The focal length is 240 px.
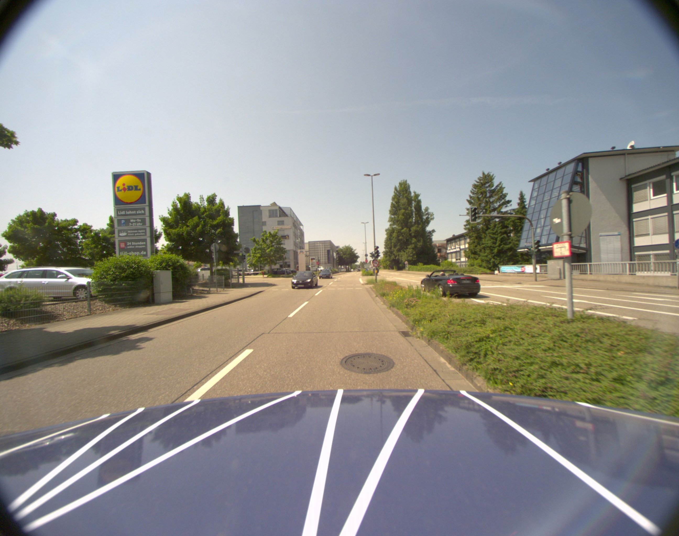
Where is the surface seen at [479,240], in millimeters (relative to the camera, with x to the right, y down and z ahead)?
(24083, -5161, 41386)

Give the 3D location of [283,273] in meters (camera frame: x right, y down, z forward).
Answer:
(-11.11, 0.54, 46.35)

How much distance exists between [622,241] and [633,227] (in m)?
1.66

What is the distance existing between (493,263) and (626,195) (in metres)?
14.5

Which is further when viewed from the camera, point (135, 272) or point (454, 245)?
point (454, 245)

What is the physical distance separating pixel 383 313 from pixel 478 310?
367cm

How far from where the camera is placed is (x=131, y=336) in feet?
20.0

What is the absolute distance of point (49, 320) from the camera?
722cm

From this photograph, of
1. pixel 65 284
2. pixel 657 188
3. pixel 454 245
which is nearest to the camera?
pixel 65 284

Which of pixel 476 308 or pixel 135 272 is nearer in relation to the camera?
pixel 476 308

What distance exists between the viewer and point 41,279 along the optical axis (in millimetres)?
9995

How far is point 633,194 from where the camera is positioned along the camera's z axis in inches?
981

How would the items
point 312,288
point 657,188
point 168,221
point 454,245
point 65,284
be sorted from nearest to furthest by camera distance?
point 65,284 → point 312,288 → point 168,221 → point 657,188 → point 454,245

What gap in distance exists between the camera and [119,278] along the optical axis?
376 inches

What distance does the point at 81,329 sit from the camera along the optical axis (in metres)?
6.75

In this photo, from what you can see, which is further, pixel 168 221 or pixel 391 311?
pixel 168 221

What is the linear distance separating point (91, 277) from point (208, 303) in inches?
169

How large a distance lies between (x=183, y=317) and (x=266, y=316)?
110 inches

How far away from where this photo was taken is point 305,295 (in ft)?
48.1

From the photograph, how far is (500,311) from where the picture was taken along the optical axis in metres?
8.57

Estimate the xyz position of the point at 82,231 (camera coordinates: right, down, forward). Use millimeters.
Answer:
(-30912, -4677, 28483)

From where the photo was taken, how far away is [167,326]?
24.0 feet

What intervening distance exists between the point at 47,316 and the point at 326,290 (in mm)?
12840
